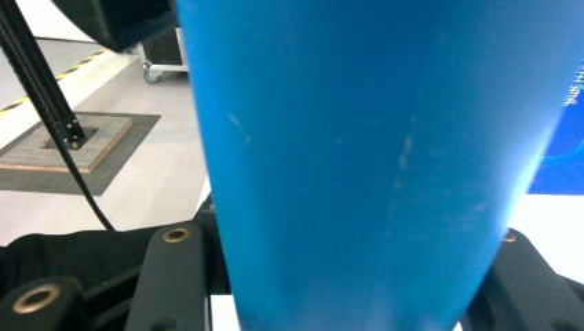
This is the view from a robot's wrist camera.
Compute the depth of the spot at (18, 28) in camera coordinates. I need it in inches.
39.5 in
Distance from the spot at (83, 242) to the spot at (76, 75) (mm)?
2154 mm
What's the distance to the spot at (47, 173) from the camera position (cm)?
121.9 cm
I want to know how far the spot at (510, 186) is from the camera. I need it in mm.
46 mm
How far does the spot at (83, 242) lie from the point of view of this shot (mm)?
318 mm
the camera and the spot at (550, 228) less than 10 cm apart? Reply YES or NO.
NO
